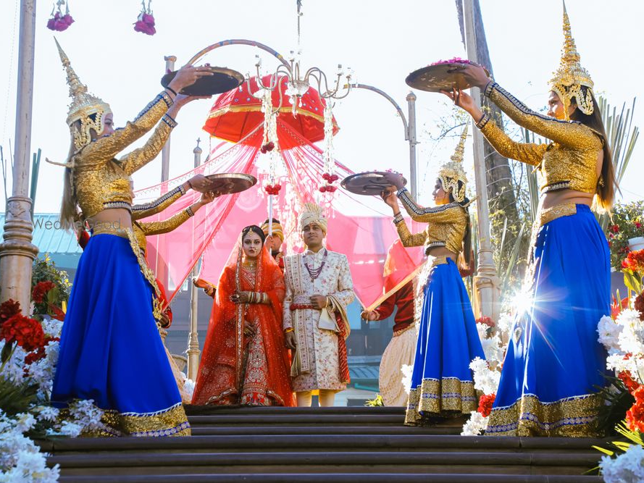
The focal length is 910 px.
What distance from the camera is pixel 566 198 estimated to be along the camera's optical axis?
5762 millimetres

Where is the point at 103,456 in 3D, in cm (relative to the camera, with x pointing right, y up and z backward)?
(-116, -115, -488)

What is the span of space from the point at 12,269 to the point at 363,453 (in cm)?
339

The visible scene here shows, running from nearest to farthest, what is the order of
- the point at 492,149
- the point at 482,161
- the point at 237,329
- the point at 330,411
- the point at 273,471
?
the point at 273,471 → the point at 330,411 → the point at 237,329 → the point at 482,161 → the point at 492,149

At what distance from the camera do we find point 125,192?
6197mm

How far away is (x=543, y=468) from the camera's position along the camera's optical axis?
188 inches

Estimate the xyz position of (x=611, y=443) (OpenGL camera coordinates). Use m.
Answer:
(1.56, -1.09, -4.91)

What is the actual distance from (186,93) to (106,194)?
95 cm

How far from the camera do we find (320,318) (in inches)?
328

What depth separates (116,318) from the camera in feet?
18.6

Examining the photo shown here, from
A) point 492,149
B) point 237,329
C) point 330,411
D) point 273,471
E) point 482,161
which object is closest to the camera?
point 273,471

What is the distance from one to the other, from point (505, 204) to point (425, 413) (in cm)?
993

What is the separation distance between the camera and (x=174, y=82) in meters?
6.25

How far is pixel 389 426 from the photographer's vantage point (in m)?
6.28

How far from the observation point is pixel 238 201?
407 inches

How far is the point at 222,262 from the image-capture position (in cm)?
1009

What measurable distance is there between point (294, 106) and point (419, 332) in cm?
492

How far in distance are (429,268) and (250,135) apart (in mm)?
4540

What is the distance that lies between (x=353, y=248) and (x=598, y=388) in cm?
512

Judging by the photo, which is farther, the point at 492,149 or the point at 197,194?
the point at 492,149

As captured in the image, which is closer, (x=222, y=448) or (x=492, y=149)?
(x=222, y=448)

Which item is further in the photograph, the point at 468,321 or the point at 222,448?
the point at 468,321

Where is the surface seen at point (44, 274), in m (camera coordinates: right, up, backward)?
(-3.15, -0.38, -10.43)
